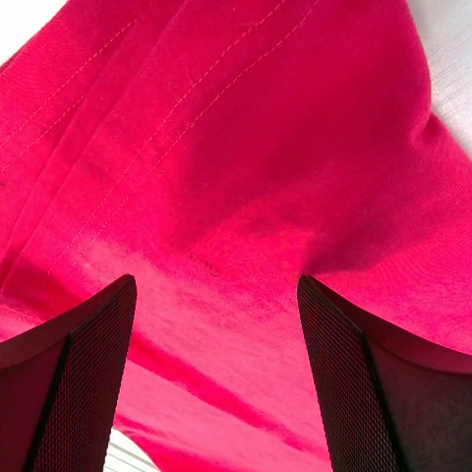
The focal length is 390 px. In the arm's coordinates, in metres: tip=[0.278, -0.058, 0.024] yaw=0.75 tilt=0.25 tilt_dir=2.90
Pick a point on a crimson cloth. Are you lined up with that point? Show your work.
Crimson cloth: at (219, 149)
Spot straight below the gripper: (219, 267)
Error right in the image ≈ 0.002 m
Error up in the image ≈ 0.053 m
Image right, in the arm's axes = (cos(yaw), sin(yaw)) = (cos(0.75), sin(0.75)) = (0.732, 0.682)
Image up, in the arm's axes = (-sin(yaw), cos(yaw)) = (-0.682, 0.732)
Move = error right × image right + error up × image up = 0.002 × (0.732, 0.682) + 0.053 × (-0.682, 0.732) = (-0.035, 0.040) m
Goal = tip + move = (0.278, -0.058) + (-0.035, 0.040) = (0.243, -0.018) m
Length of the move = √((-0.035)² + 0.040²) = 0.053 m
Lined up (within 0.02 m)? 0.053 ≥ 0.02, so no
